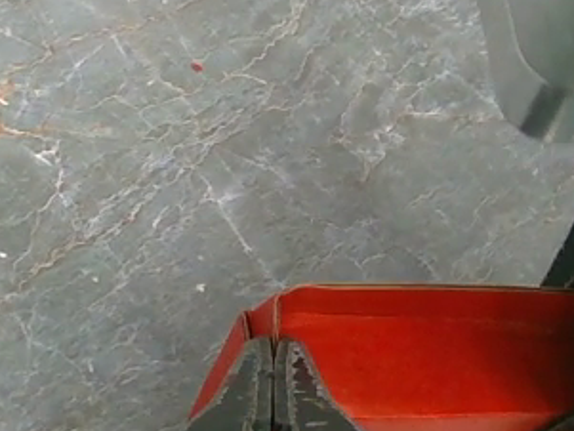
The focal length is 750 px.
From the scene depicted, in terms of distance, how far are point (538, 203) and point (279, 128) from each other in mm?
113

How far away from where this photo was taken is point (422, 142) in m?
0.31

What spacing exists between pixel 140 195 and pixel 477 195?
135 millimetres

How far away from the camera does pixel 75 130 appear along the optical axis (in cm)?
26.1

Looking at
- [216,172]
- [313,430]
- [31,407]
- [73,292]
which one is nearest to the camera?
[313,430]

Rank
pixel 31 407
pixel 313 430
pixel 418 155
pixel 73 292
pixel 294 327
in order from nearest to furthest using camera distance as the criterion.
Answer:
pixel 313 430
pixel 294 327
pixel 31 407
pixel 73 292
pixel 418 155

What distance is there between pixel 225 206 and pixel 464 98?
0.412 feet

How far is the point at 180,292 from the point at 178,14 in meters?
0.12

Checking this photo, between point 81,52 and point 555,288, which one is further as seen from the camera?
point 81,52

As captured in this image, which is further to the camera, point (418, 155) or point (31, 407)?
point (418, 155)

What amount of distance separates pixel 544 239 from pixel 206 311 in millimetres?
145

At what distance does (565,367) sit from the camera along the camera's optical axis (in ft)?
0.57

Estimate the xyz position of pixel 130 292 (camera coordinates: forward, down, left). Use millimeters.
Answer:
(239, 25, 50)

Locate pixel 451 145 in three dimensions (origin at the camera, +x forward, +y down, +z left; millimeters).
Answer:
(311, -28, -68)

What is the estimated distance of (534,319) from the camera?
0.17 meters

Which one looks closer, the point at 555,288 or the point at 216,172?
the point at 555,288

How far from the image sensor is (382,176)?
0.29 meters

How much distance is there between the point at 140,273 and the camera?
0.795 feet

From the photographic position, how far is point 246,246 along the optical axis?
25.9 cm

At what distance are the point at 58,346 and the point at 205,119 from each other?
3.99 inches

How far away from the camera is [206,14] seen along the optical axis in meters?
0.30

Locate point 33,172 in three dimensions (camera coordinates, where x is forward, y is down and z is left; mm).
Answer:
(249, -14, 84)

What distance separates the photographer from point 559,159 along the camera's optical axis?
327 mm
